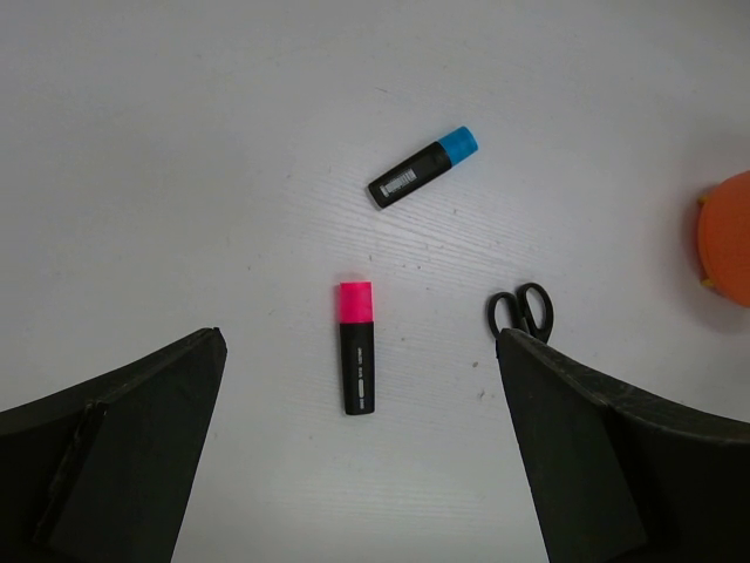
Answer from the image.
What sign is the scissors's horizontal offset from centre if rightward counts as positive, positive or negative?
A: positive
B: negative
A
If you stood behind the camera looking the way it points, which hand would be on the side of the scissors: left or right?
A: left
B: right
B
